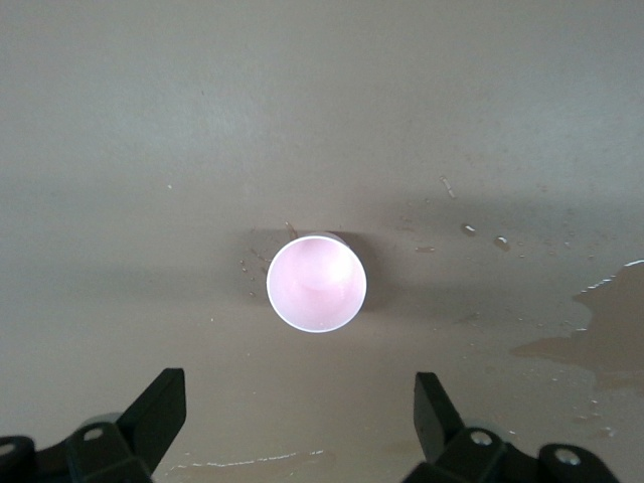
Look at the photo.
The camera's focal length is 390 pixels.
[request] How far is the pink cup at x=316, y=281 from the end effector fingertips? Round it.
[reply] Around 22 centimetres, I'd say.
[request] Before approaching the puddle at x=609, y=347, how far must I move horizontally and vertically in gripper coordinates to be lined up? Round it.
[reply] It's 30 centimetres right and 6 centimetres down.
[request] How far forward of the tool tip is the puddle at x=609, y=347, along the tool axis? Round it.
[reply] Approximately 22 centimetres.
